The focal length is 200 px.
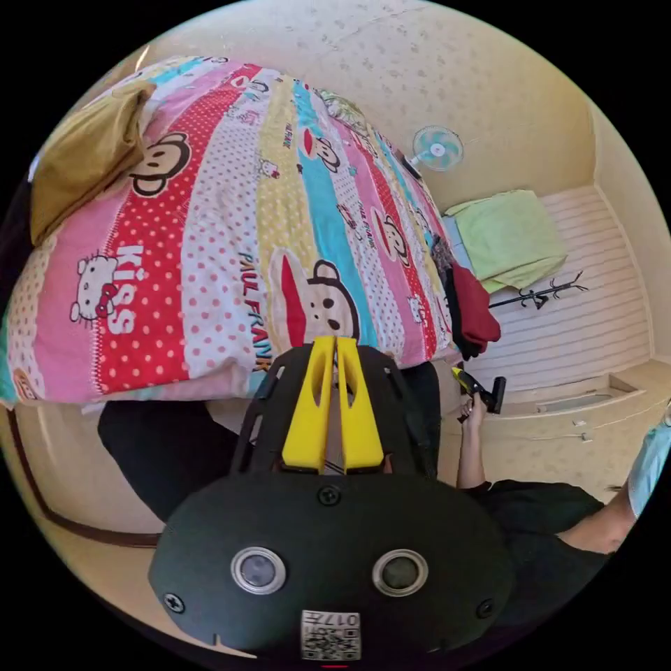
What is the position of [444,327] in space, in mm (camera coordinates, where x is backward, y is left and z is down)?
(-676, -392, -61)

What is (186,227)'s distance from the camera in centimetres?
19.3

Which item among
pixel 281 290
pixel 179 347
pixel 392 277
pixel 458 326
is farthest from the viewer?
pixel 458 326

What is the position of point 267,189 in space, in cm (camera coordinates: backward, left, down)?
(-28.8, 13.4, -28.9)

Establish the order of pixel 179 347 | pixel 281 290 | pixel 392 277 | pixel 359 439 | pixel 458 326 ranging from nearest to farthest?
pixel 359 439 → pixel 179 347 → pixel 281 290 → pixel 392 277 → pixel 458 326

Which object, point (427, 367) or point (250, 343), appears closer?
point (250, 343)

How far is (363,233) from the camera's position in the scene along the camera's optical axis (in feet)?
1.466

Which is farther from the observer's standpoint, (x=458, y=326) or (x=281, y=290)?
(x=458, y=326)

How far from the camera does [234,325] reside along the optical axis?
0.726 ft

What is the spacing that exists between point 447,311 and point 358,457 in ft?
2.693

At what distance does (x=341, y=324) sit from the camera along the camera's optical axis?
0.341m

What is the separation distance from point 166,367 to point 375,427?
22.2 cm

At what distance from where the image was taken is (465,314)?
0.711 m

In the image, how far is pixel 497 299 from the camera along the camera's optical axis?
1.690 metres

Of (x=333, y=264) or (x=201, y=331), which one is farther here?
(x=333, y=264)

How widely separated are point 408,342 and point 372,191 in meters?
0.513

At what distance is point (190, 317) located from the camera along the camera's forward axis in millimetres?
189

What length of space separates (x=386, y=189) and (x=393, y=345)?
64.2 centimetres

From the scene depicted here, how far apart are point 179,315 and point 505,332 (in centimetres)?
248.4

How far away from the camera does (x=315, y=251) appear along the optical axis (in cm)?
33.9

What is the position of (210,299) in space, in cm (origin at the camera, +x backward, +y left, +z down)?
(-20.5, 15.4, -5.3)

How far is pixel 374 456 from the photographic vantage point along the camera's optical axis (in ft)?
0.202

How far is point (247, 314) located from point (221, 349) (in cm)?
5.4
